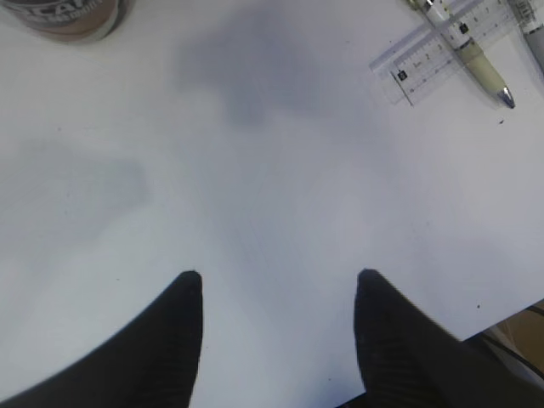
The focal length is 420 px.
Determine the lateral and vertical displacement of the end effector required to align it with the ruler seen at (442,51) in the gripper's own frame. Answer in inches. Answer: Go 4.1 inches right and 2.3 inches up.
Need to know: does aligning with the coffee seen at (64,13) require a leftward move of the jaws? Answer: Yes
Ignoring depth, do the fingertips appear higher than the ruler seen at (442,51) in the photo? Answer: No.
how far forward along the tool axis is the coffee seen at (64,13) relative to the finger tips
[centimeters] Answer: About 9.4 centimeters along the axis.
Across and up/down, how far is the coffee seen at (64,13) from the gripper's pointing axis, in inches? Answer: It's 3.6 inches left and 3.1 inches up.
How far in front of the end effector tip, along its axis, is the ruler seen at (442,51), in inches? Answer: About 7.1 inches along the axis.
